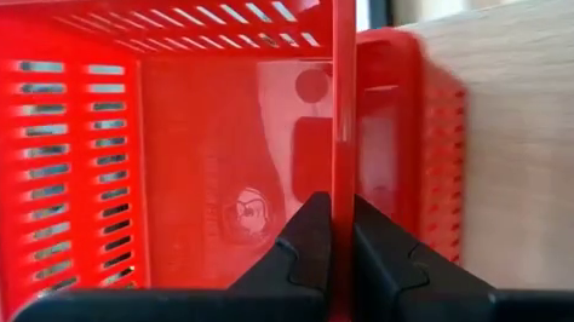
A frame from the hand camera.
1. Give the depth of the plank at pixel (557, 130) relative to the camera. (in cm) A rough figure will do.
17 centimeters.
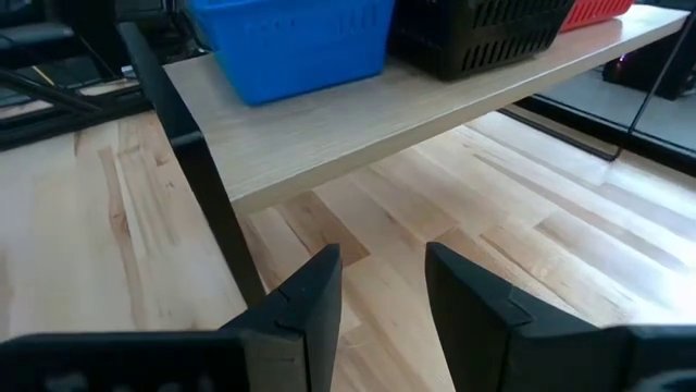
2. Give the depth of the shelf at pixel (359, 124) relative to the camera. (in cm) A rough figure will do.
19 centimeters.
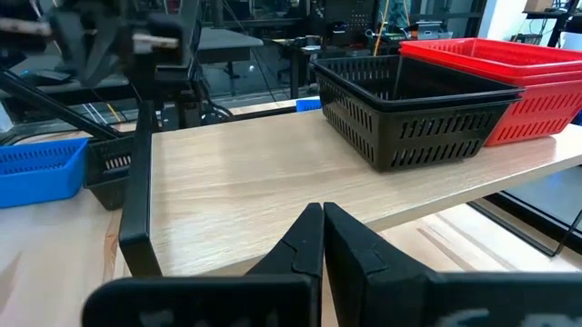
3. Give the depth of the red basket at pixel (509, 77) relative to the camera. (in cm) A rough figure will do.
21 centimeters.
